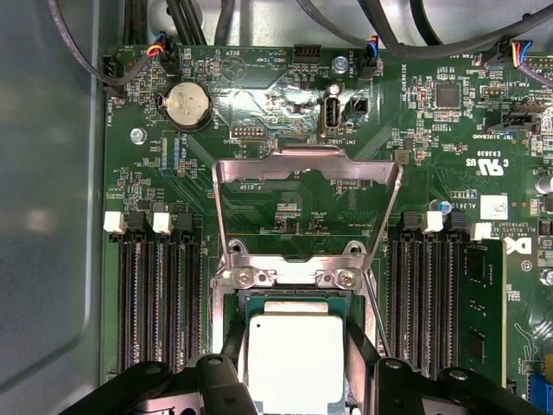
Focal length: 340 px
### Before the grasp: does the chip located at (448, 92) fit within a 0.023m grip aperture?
Yes

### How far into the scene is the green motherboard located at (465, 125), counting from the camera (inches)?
I'd say 6.4in.

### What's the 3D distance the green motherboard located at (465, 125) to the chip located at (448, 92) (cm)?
I'd say 1.8cm.

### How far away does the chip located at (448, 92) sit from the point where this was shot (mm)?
Somewhere near 162mm.

